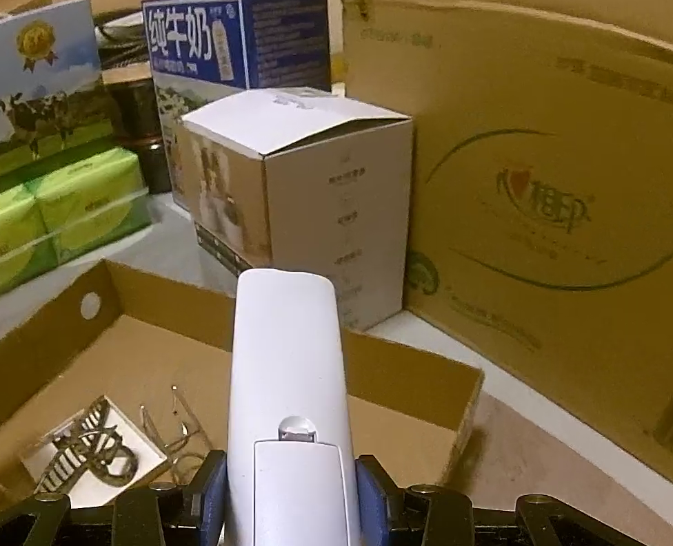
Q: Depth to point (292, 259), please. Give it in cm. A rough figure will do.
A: 36 centimetres
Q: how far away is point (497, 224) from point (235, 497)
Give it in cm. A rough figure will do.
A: 30 centimetres
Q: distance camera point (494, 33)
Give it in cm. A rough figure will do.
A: 30 centimetres
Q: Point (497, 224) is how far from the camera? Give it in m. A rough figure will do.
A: 0.36 metres
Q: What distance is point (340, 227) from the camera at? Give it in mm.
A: 377 millimetres
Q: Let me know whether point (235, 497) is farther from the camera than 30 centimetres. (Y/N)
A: N
